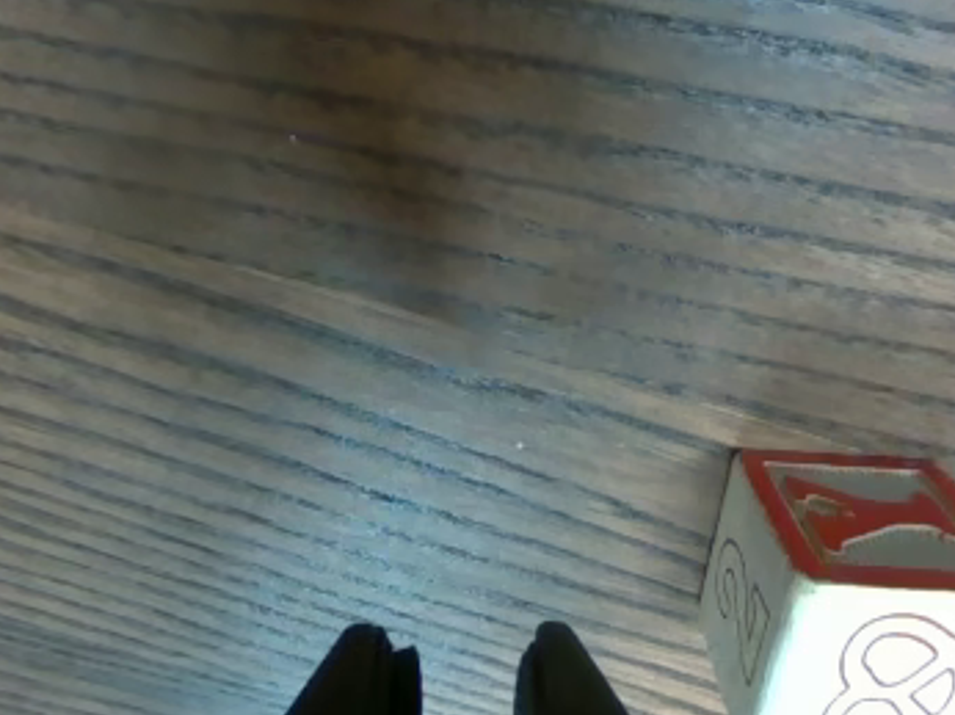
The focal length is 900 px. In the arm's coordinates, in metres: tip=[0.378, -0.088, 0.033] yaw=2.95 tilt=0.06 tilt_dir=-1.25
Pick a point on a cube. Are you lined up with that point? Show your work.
Cube: pixel (879, 605)
Spot straight below the gripper: (438, 476)
Gap right in the picture ~ 0.051 m
Gap up in the picture ~ 0.003 m
Picture right, in the arm's axes = (cos(yaw), sin(yaw)) = (cos(2.95), sin(2.95)) = (-0.982, 0.190)
Picture up, in the arm's axes = (-sin(yaw), cos(yaw)) = (-0.190, -0.982)
Move = gap right * picture right + gap up * picture up = 0.051 * (-0.982, 0.190) + 0.003 * (-0.190, -0.982) = (-0.051, 0.007) m
Goal = tip + move = (0.378, -0.088) + (-0.051, 0.007) = (0.327, -0.081) m
Distance to move = sqrt((-0.051)**2 + 0.007**2) = 0.051 m
Lined up (within 0.02 m)? 0.051 >= 0.02, so no
